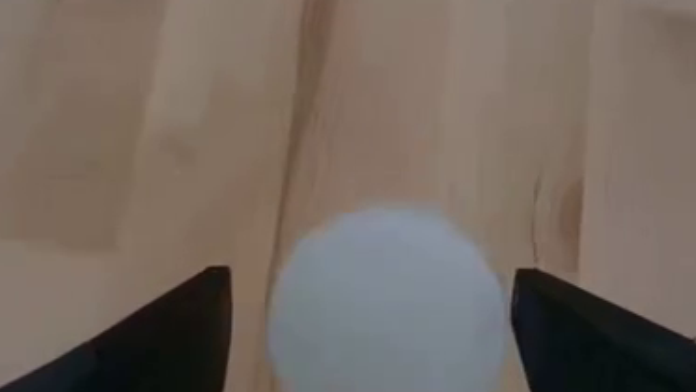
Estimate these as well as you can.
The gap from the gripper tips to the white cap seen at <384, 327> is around 1.4 cm.
